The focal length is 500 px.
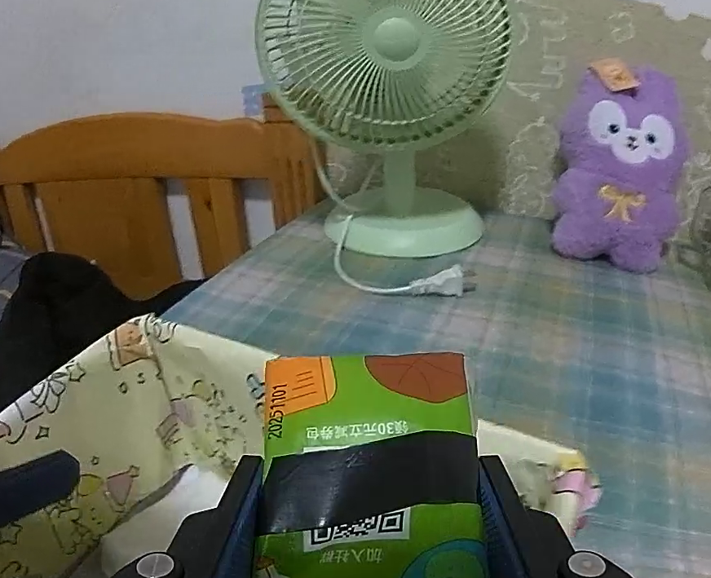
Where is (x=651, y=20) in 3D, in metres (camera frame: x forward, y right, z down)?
(0.422, 0.316, -0.304)

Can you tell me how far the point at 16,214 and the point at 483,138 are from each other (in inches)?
40.52

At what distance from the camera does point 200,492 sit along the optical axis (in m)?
0.226

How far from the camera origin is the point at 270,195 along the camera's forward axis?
71.2cm

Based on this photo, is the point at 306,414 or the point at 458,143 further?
the point at 458,143

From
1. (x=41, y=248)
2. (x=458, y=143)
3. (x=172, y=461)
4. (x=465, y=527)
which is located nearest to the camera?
(x=465, y=527)

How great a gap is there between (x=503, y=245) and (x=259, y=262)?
24.8 cm

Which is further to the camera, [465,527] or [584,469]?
[584,469]

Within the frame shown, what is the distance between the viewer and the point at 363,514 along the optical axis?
94 mm

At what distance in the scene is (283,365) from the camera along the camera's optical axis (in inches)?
4.92

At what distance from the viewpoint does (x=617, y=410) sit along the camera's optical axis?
283 mm

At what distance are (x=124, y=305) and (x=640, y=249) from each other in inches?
31.12

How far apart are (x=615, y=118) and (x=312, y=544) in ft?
1.600

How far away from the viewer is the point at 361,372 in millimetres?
119

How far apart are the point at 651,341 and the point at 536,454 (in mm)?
275

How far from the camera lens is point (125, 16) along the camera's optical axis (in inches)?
26.20

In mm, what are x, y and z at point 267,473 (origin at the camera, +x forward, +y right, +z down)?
(105, -20, 40)

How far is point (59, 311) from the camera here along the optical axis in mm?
688

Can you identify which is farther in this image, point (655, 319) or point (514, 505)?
point (655, 319)

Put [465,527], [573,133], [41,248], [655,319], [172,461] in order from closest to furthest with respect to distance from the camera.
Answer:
[465,527] → [172,461] → [655,319] → [573,133] → [41,248]

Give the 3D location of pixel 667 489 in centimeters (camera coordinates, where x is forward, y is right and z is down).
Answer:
(22.4, 17.4, 10.7)

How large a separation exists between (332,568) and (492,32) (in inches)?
16.00

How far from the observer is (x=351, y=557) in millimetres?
87
